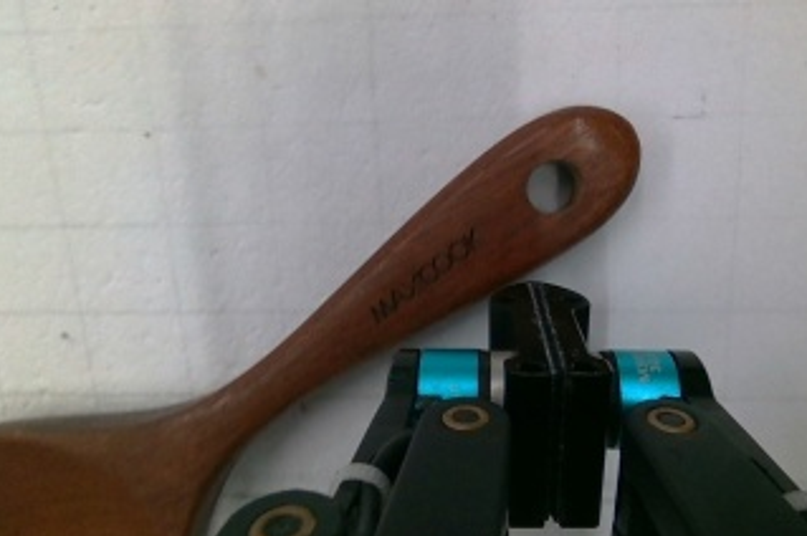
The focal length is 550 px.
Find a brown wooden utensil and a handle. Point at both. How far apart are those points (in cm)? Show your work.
Brown wooden utensil: pixel (79, 494), depth: about 11.8 cm
Handle: pixel (479, 236), depth: about 10.2 cm
Gap across the image: about 10.2 cm
Depth gap = 11.8 - 10.2 = 1.6 cm
Straight-line distance = sqrt(gap across the image^2 + depth gap^2) = sqrt(10.2^2 + 1.6^2) = 10.3 cm
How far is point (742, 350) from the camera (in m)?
0.116
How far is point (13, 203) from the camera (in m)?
0.118
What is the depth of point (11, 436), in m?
0.116
